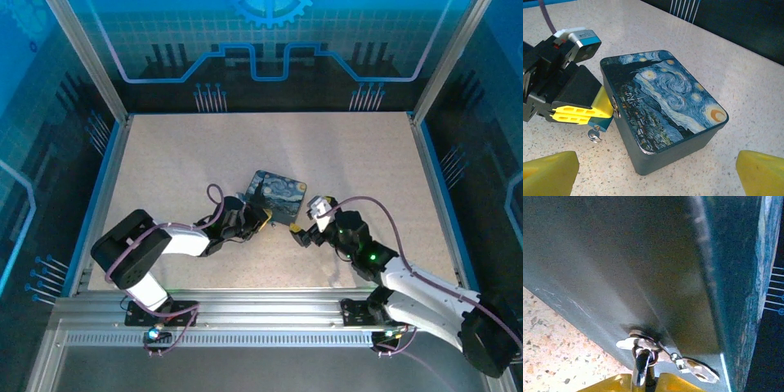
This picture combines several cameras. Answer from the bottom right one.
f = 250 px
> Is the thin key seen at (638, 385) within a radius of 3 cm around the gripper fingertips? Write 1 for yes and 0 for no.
1
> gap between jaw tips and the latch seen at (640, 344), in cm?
Approximately 1.8 cm.
